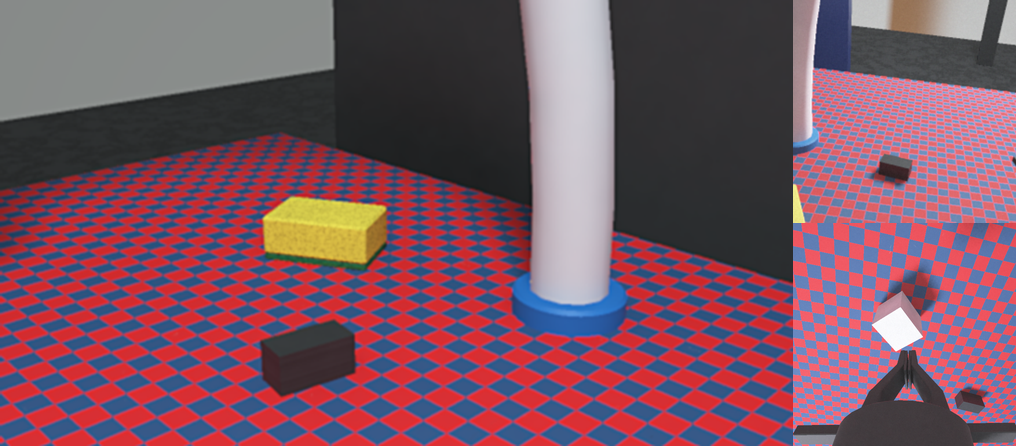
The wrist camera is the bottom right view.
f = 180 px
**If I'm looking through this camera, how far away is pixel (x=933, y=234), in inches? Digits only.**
9.2

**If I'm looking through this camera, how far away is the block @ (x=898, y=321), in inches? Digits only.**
9.4

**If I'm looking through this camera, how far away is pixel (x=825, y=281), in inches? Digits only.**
10.8

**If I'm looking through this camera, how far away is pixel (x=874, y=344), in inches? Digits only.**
13.3

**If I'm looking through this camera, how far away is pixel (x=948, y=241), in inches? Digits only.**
9.3

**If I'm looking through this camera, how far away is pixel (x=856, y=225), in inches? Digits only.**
9.1

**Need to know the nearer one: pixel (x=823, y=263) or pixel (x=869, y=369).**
pixel (x=823, y=263)

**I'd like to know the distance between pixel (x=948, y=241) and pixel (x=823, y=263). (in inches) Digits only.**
7.1

